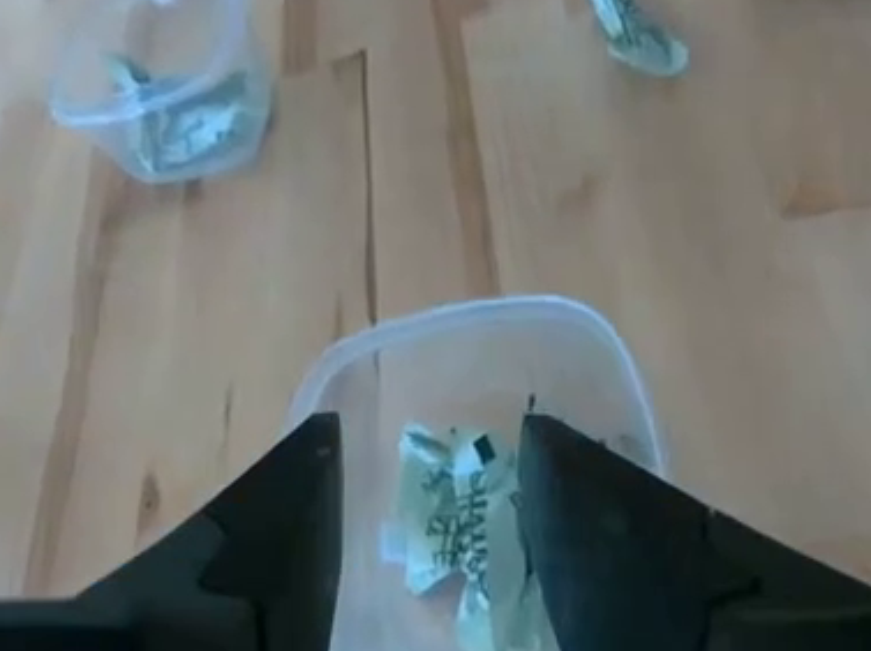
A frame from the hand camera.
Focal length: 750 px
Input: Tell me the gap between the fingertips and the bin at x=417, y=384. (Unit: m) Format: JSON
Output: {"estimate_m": 0.133}
